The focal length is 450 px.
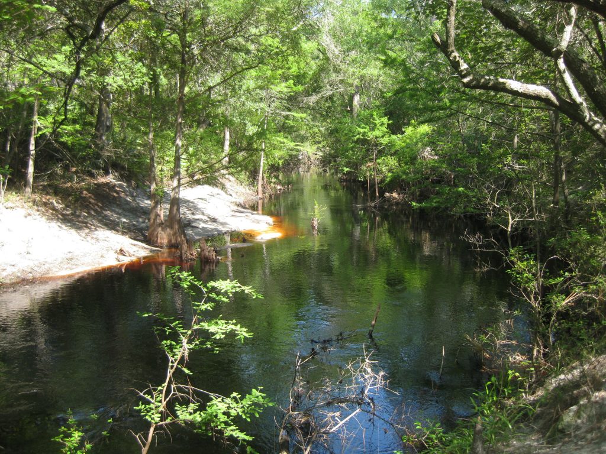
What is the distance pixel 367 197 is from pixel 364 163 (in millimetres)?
4760

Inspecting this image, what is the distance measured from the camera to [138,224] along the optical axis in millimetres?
22281

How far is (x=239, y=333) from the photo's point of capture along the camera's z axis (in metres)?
8.73

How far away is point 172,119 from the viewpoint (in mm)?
21438

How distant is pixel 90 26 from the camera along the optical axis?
297 inches

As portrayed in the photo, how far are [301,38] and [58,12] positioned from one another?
50.9 feet

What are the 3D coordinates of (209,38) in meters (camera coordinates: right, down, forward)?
(-3.72, -7.48, 17.86)

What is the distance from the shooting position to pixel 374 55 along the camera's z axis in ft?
116

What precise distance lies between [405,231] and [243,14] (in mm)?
13828

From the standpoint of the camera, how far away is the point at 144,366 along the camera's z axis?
963 cm

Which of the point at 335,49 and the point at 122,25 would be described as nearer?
the point at 122,25

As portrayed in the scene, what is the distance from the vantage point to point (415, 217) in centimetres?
2959

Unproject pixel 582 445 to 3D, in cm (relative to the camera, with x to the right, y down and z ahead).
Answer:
(263, 206, 424)

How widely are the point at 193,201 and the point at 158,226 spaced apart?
7.56m

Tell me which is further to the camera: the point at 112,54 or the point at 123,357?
the point at 123,357

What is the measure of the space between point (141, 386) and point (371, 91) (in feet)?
113

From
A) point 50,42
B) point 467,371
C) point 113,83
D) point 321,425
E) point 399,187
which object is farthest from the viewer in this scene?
point 399,187

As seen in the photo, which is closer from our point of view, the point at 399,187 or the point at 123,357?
the point at 123,357

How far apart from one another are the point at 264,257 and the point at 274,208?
1496cm

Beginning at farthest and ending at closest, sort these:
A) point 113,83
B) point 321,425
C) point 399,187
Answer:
point 399,187
point 113,83
point 321,425

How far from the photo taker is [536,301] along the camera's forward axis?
8.38m

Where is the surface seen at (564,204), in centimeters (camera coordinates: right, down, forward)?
(684, -60, 1176)

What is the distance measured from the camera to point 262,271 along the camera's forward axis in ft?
55.1
